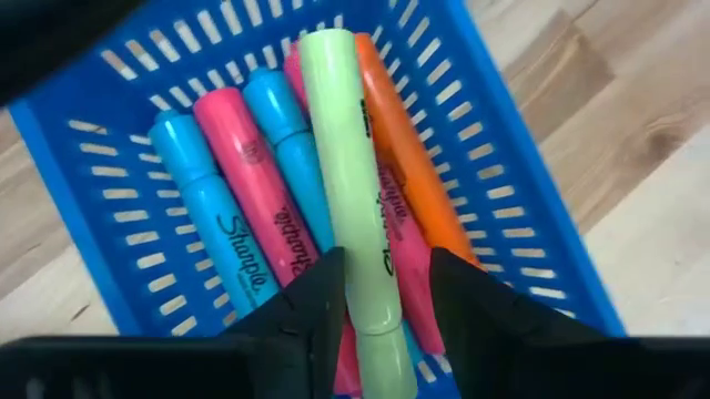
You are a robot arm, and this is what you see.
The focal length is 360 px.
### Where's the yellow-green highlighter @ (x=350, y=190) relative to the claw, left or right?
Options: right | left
left

